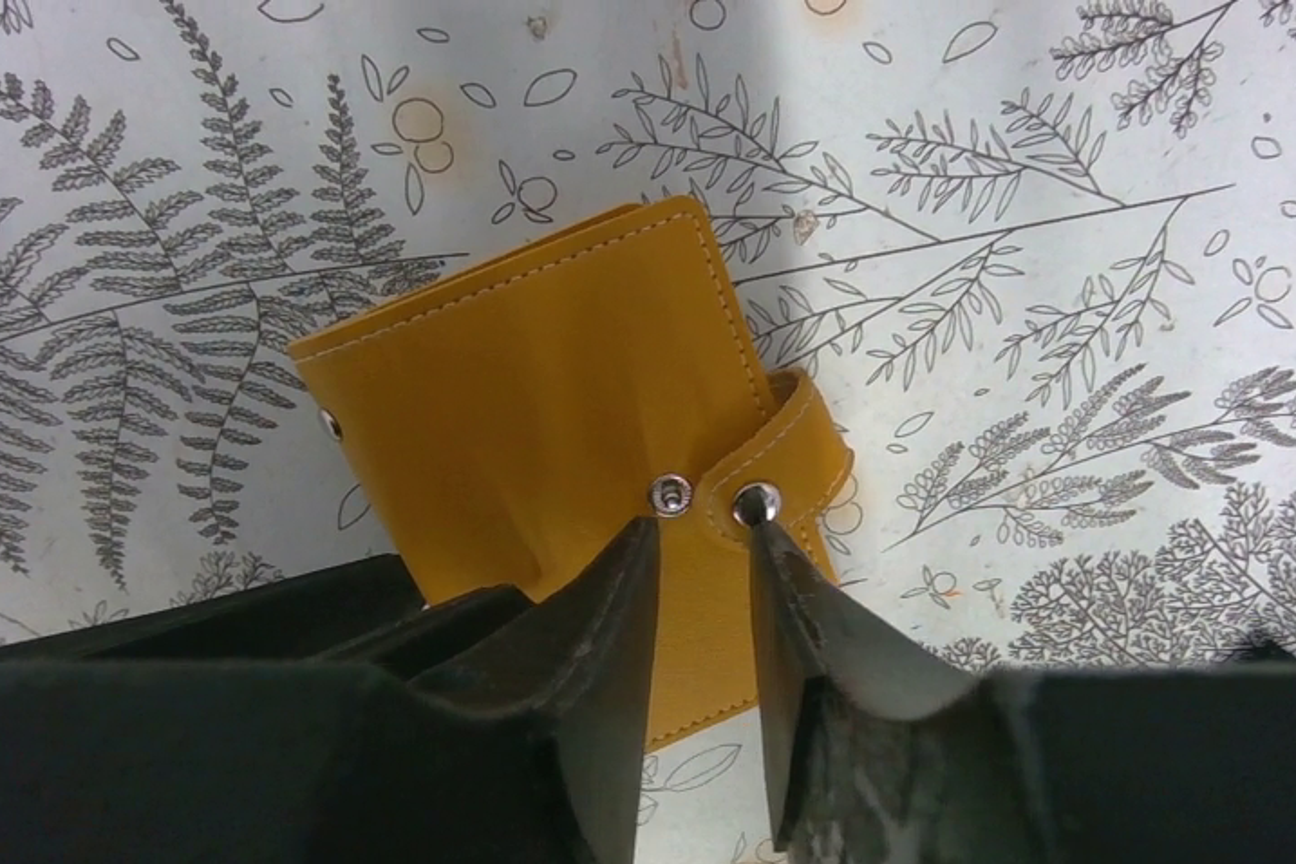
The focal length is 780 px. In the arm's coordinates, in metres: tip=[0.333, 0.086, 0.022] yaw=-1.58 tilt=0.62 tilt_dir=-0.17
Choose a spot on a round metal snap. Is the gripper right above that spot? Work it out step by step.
Round metal snap: pixel (669, 496)
Spot straight below the gripper: (701, 535)
Offset right in the picture ≈ -0.006 m
Offset up in the picture ≈ 0.008 m
Picture right, in the arm's axes = (cos(yaw), sin(yaw)) = (cos(-1.58), sin(-1.58)) = (-0.009, -1.000)
Picture up, in the arm's axes = (-sin(yaw), cos(yaw)) = (1.000, -0.009)
Move = offset right × picture right + offset up × picture up = -0.006 × (-0.009, -1.000) + 0.008 × (1.000, -0.009) = (0.008, 0.006) m
Goal = tip + move = (0.333, 0.086) + (0.008, 0.006) = (0.341, 0.092) m
Length of the move = √(0.008² + 0.006²) = 0.010 m
Lined up (within 0.02 m)? 0.010 < 0.02, so yes
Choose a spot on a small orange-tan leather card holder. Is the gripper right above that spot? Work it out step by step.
Small orange-tan leather card holder: pixel (554, 380)
Spot straight below the gripper: (701, 535)
Offset right in the picture ≈ -0.025 m
Offset up in the picture ≈ 0.032 m
Picture right, in the arm's axes = (cos(yaw), sin(yaw)) = (cos(-1.58), sin(-1.58)) = (-0.009, -1.000)
Picture up, in the arm's axes = (-sin(yaw), cos(yaw)) = (1.000, -0.009)
Move = offset right × picture right + offset up × picture up = -0.025 × (-0.009, -1.000) + 0.032 × (1.000, -0.009) = (0.032, 0.025) m
Goal = tip + move = (0.333, 0.086) + (0.032, 0.025) = (0.365, 0.111) m
Length of the move = √(0.032² + 0.025²) = 0.041 m
Lined up (within 0.02 m)? 0.041 ≥ 0.02, so no
